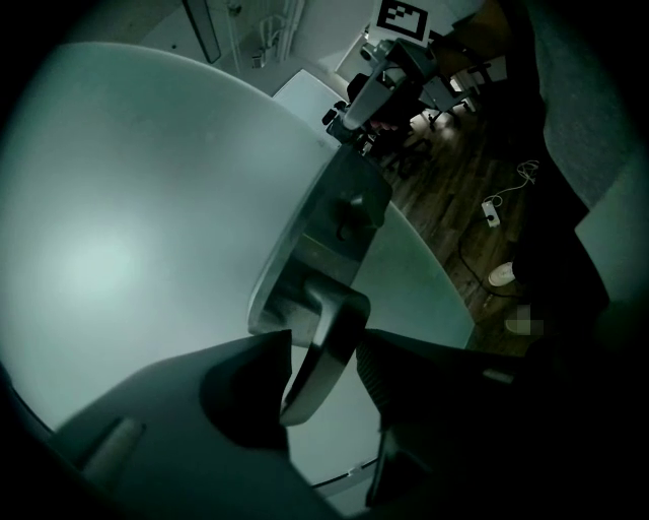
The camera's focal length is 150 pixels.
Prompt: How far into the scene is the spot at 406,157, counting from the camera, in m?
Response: The depth is 1.588 m.

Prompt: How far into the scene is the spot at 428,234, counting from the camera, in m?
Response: The depth is 1.057 m.

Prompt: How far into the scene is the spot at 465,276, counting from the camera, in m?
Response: The depth is 0.723 m.

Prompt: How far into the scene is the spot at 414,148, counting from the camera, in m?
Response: The depth is 1.538 m.

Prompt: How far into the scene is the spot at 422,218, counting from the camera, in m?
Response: The depth is 1.155 m.

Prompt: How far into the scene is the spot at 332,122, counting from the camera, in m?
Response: The depth is 2.235 m.

